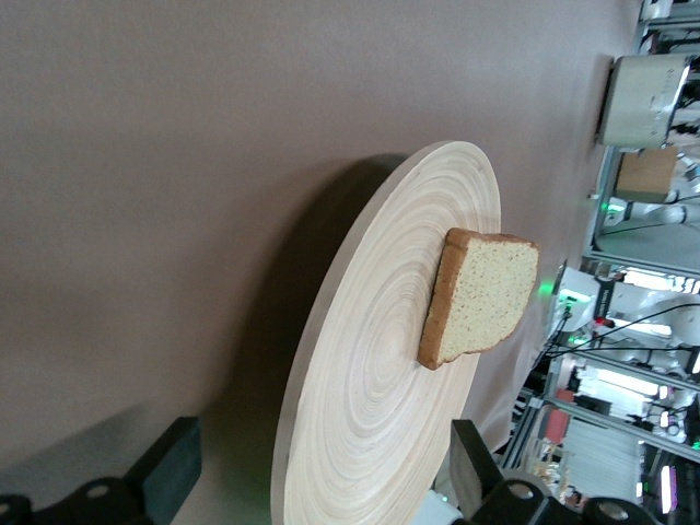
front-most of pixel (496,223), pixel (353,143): Pixel (353,143)
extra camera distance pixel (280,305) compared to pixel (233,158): 39 mm
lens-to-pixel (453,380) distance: 402 mm
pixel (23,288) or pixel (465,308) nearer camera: Pixel (23,288)
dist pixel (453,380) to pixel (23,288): 357 mm
